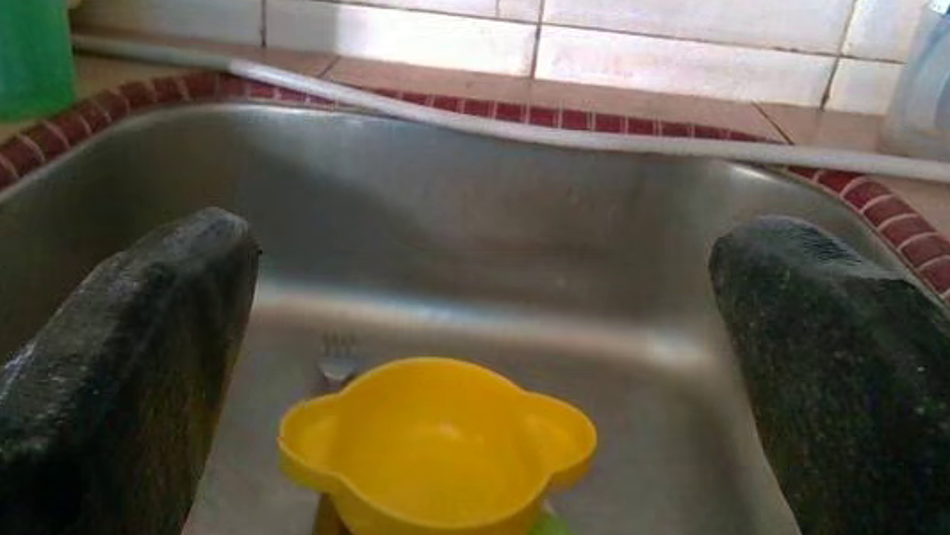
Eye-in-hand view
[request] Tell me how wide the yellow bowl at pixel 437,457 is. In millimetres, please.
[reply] My estimate is 104 mm.
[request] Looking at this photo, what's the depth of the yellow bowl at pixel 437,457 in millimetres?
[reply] I'd say 351 mm.
